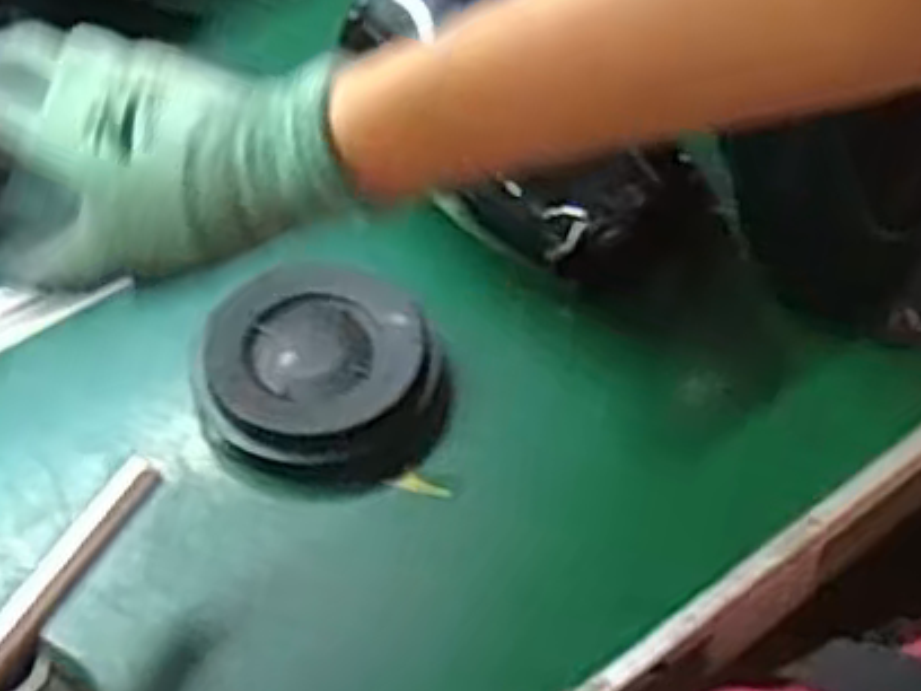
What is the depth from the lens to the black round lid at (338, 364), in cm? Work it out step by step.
Edge pixels: (193, 377), (452, 377)
True span across the line of sight ≈ 13.0 cm
Span in the image = 452 − 193 = 259 px
Focal length ≈ 1450 px
Distance = focal length × true span ÷ span in the image = 1450 × 13.0 ÷ 259 = 72.8 cm
